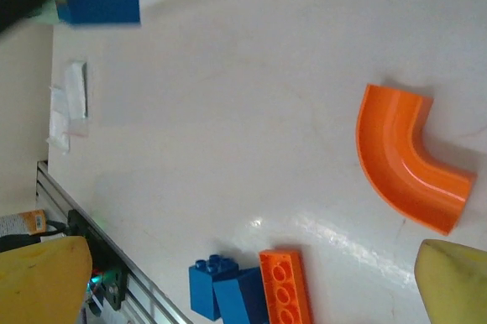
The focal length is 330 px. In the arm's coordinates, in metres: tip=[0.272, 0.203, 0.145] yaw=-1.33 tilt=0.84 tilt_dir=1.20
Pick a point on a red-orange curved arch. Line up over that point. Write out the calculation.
Red-orange curved arch: at (406, 157)
Where the gripper would land: (397, 193)
Error right in the picture ≈ 0.004 m
Error up in the picture ≈ 0.021 m
Picture right, in the arm's axes = (cos(yaw), sin(yaw)) = (cos(-1.33), sin(-1.33)) = (0.238, -0.971)
Picture up, in the arm's axes = (-sin(yaw), cos(yaw)) = (0.971, 0.238)
Move = error right × picture right + error up × picture up = 0.004 × (0.238, -0.971) + 0.021 × (0.971, 0.238) = (0.021, 0.001) m
Target = tip + move = (0.272, 0.203) + (0.021, 0.001) = (0.293, 0.204) m
Distance to move = √(0.021² + 0.001²) = 0.021 m
Lined up already (within 0.02 m)? 0.021 ≥ 0.02, so no
